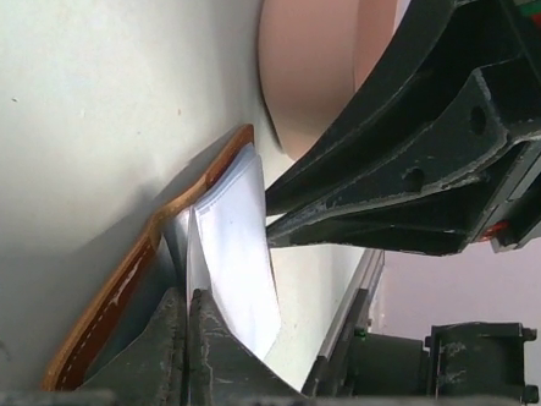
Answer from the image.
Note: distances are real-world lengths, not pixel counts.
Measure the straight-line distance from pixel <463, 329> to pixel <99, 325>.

38.0 centimetres

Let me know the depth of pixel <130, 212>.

14.3 centimetres

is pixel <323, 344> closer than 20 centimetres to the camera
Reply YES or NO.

NO

